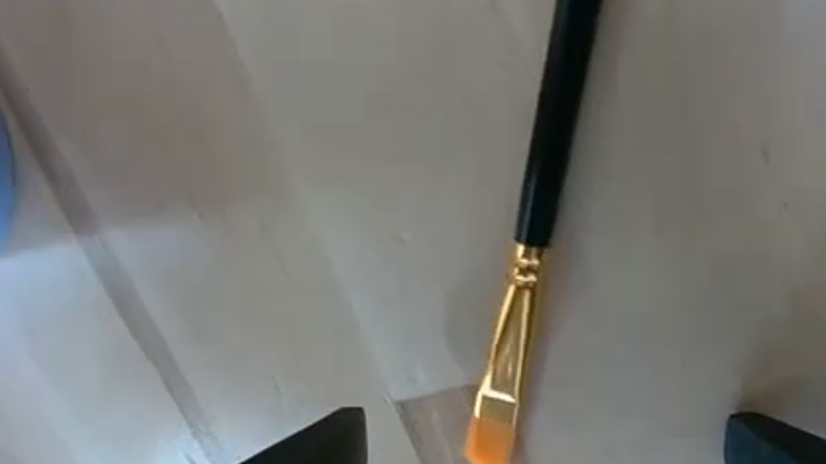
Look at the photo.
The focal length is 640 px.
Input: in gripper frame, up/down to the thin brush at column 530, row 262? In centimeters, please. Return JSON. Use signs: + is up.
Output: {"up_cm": 3.1}
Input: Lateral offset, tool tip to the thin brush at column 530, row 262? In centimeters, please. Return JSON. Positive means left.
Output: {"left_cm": 0.5}
